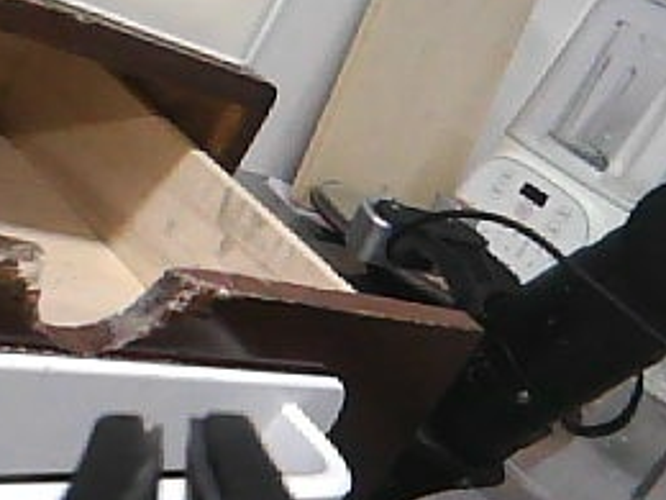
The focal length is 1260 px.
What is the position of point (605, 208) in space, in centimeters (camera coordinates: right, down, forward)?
(28.5, -4.5, 138.4)

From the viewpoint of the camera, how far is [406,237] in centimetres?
60.2

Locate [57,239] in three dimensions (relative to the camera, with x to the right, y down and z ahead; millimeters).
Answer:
(-105, -3, 475)

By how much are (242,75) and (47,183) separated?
104mm

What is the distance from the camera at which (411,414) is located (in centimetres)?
42.9

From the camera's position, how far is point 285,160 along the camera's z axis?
1438 millimetres

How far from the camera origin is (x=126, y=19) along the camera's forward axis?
420 millimetres

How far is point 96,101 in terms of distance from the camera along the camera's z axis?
512 mm

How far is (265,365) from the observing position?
1.142 ft

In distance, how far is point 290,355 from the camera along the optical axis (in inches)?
13.98

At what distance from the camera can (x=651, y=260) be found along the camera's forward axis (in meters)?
0.521

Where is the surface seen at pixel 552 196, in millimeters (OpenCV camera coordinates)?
(235, -60, 1412)

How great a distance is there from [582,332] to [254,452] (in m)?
0.455

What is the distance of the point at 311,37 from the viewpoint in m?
1.364

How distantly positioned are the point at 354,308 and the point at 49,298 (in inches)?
4.63

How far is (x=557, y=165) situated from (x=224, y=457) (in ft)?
4.584
